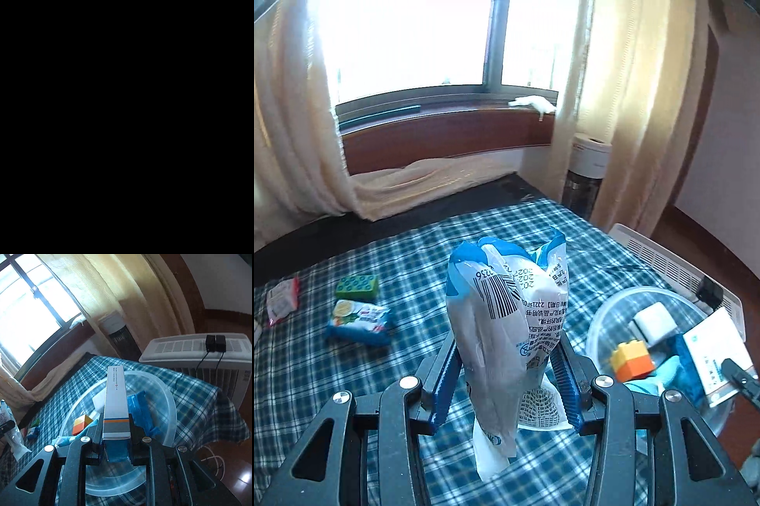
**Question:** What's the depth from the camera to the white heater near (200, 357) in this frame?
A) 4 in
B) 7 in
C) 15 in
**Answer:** C

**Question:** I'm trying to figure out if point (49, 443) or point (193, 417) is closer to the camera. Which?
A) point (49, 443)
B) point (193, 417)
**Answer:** B

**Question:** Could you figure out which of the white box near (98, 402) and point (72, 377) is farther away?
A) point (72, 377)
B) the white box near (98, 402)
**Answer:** A

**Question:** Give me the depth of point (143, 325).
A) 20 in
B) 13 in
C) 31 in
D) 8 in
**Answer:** C

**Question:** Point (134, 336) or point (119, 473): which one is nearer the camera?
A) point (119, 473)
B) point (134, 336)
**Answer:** A

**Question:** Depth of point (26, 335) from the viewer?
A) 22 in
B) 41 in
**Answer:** A

